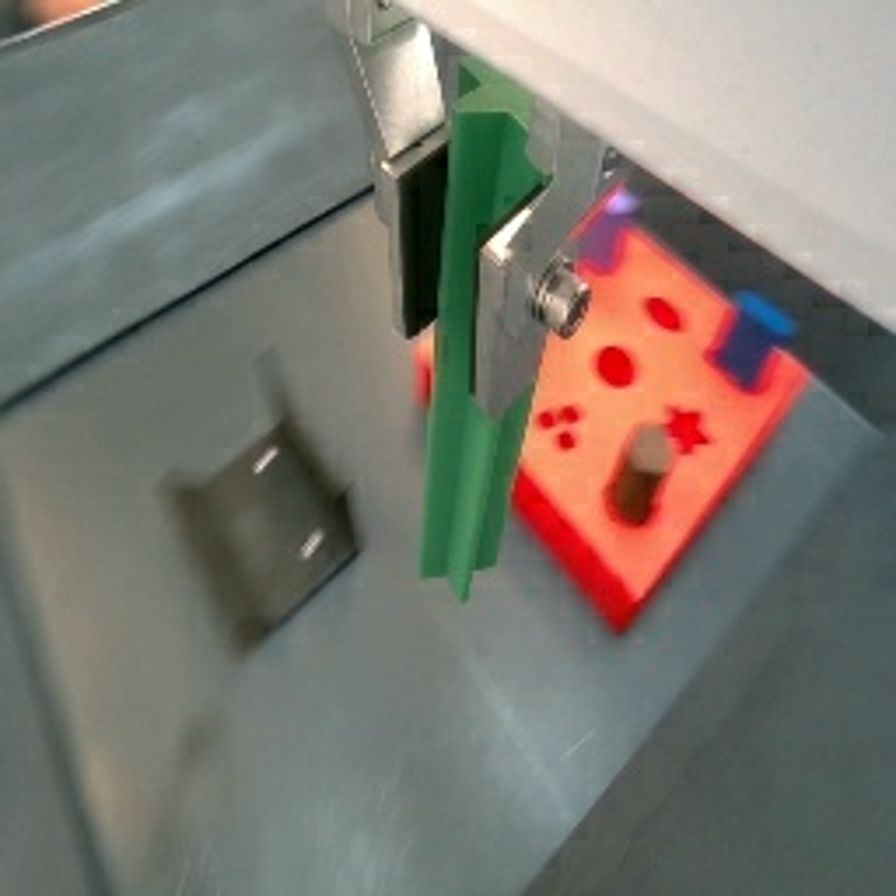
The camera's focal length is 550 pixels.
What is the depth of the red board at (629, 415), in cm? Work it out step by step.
Physical size ≈ 23.5 cm
Edges: (540, 535), (718, 297)
Apparent size = √((718 − 540)² + (535 − 297)²) = 297 px
Distance from the camera = focal length × physical size / apparent size = 550 × 23.5 / 297 = 43.5 cm
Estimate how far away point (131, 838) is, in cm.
34.6
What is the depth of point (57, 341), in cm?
50.5
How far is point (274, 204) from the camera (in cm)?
58.4
